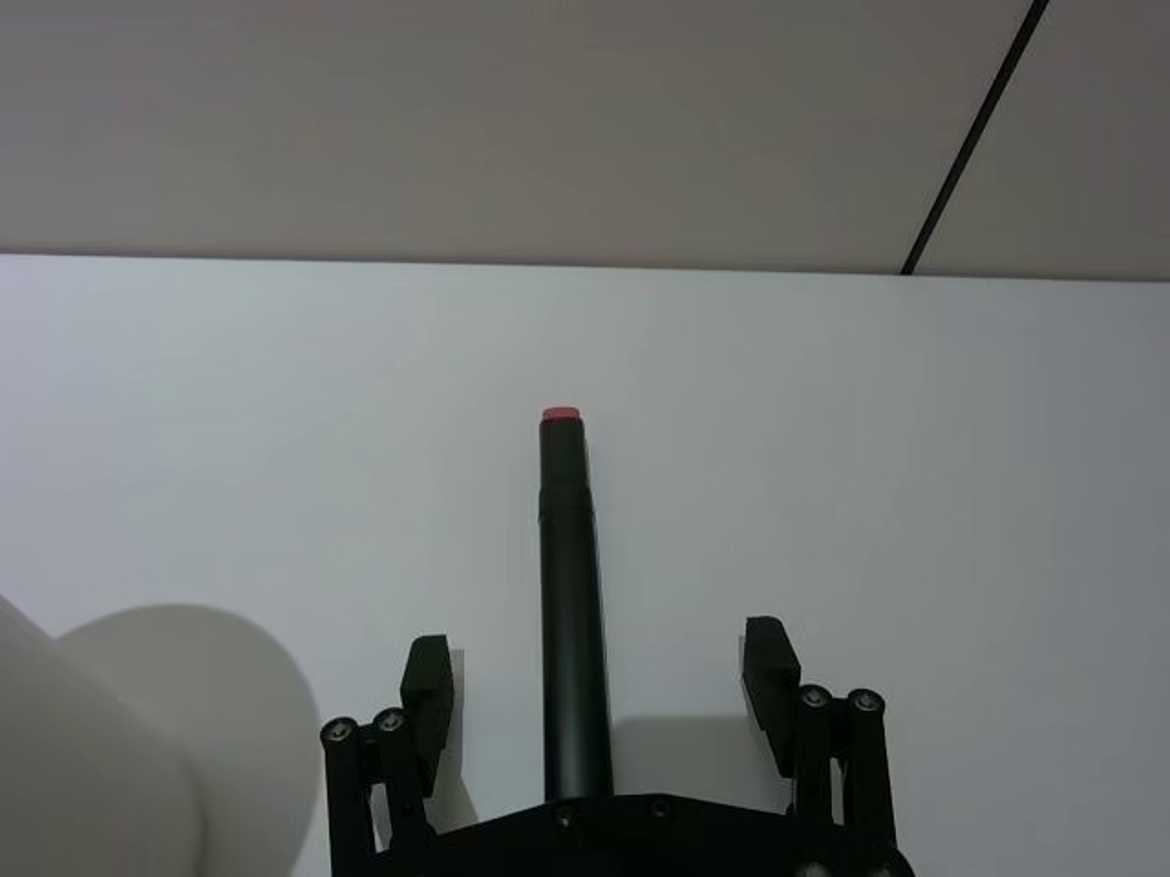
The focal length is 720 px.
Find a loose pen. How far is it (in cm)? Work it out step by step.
Pixel: (569, 583)
Endpoints: (542, 605), (600, 602)
Size in the image = sqrt((600 - 542)**2 + (605 - 602)**2) = 58 px
Physical size ~ 1.5 cm
Depth = focal length * physical size / size in the image = 720 * 1.5 / 58 = 18.6 cm
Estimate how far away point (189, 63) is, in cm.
21.3
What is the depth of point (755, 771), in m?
0.180
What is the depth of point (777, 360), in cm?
25.2
